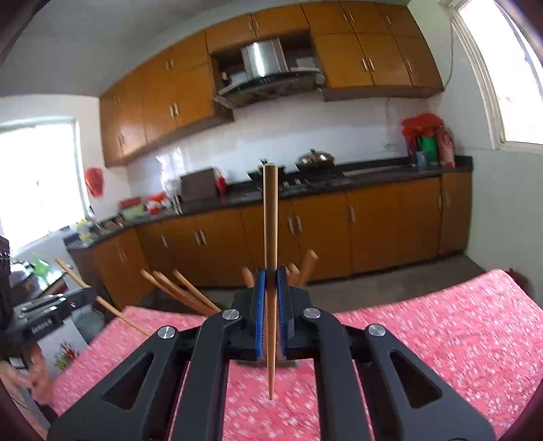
Which is the far one, the spot at pixel 258,205 or the spot at pixel 318,146? Answer in JSON.
Answer:
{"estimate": "spot at pixel 318,146"}
How far off is the spot at pixel 250,222 from the spot at pixel 238,141 (meters)? Answer in JSON.
Answer:
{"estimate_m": 0.90}
How much distance separates the camera from the spot at pixel 238,141 (meters)? Answer in JSON.
Answer:
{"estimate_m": 1.92}
What's the as-the-crow-flies distance from the spot at pixel 213,176 to the spot at pixel 258,205 (meters)? Answer in JSON.
Answer:
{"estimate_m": 0.79}
Need depth of the spot at pixel 141,281 from the camera. In meters, please. Answer in JSON.
Answer:
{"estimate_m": 1.72}
Depth to the spot at pixel 213,176, please. In meters, please. Answer in JSON.
Answer:
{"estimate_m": 2.00}
